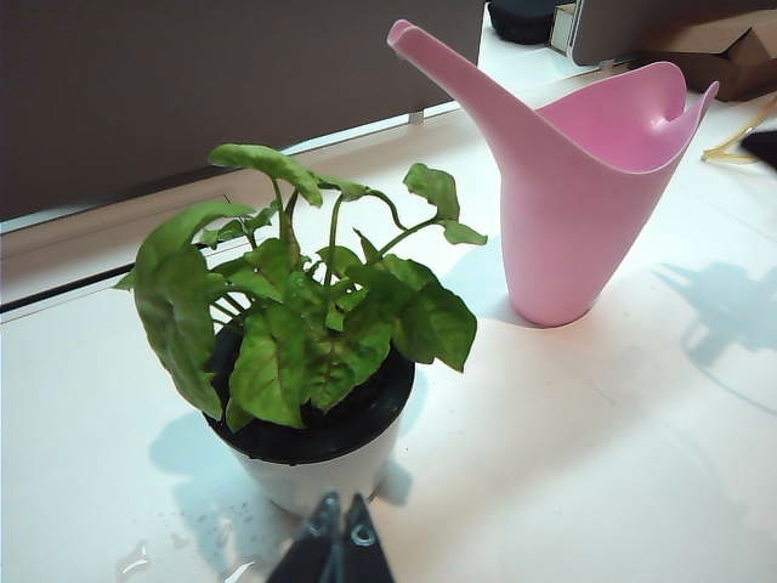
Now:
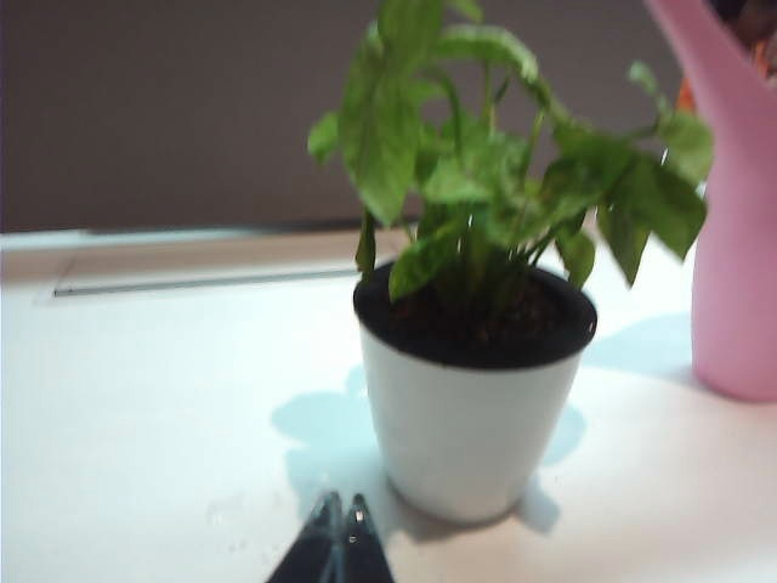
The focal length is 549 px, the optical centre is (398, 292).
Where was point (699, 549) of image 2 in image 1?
[512, 486]
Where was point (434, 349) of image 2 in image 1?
[280, 447]
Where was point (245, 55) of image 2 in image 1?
out of view
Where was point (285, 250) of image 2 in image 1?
[113, 226]
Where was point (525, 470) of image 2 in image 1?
[377, 476]
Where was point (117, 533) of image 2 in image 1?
out of view
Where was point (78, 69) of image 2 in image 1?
out of view
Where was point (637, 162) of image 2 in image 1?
[419, 292]
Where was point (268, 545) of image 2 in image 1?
out of view
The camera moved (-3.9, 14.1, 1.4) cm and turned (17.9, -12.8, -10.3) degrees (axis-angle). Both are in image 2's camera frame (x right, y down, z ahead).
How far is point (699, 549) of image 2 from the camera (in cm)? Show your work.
In image 1: (512, 486)
Lens distortion: small
With the camera's turn undone = (512, 486) rotated by (-17.9, 12.8, 10.3) degrees = (620, 775)
Shift in y = 775 - 549 = 226 px
Pixels from centre = 775 - 292 = 483 px
Depth = (focal length * move down - pixels from centre * move ahead) / shift = (549 * 14.1 - 483 * 1.4) / 226 = (7740.9 - 676.2) / 226 = 7064.7 / 226 = 31.3 cm
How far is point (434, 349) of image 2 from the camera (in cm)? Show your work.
In image 1: (280, 447)
Lens distortion: small
With the camera's turn undone = (280, 447) rotated by (-17.9, 12.8, 10.3) degrees = (352, 632)
Shift in y = 632 - 349 = 283 px
Pixels from centre = 632 - 292 = 340 px
Depth = (focal length * move down - pixels from centre * move ahead) / shift = (549 * 14.1 - 340 * 1.4) / 283 = (7740.9 - 476) / 283 = 7264.9 / 283 = 25.7 cm
